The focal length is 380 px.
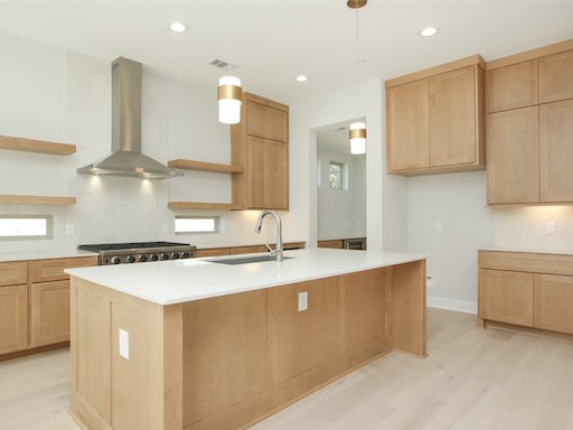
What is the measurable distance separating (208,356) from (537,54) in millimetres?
4178

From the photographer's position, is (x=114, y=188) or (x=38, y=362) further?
(x=114, y=188)

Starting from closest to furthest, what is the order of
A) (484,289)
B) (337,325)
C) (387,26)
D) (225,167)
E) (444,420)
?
(444,420)
(337,325)
(387,26)
(484,289)
(225,167)

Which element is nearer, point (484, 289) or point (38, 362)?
point (38, 362)

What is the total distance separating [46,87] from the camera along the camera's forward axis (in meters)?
3.60

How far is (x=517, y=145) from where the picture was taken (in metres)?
4.01

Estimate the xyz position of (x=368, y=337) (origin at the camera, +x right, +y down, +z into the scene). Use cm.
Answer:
(66, 100, 311)

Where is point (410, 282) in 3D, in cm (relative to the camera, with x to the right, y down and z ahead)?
(105, 58, 327)

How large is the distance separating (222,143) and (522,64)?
11.6 feet

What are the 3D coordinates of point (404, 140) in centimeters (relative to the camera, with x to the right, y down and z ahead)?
(140, -89, 458)

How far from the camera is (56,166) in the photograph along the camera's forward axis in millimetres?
3658

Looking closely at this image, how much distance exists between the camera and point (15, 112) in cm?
340

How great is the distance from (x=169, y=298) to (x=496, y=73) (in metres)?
4.25

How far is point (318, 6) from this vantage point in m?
3.00

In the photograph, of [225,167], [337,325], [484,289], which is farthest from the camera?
[225,167]

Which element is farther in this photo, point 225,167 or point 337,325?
point 225,167

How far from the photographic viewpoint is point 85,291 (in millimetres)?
2031

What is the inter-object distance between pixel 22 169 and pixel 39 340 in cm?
158

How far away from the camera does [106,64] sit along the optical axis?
3999 millimetres

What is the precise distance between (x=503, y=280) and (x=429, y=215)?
1.32m

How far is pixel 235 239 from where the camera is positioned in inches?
209

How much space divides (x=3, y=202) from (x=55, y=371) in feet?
4.94

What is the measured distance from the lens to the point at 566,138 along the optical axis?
3.74 metres
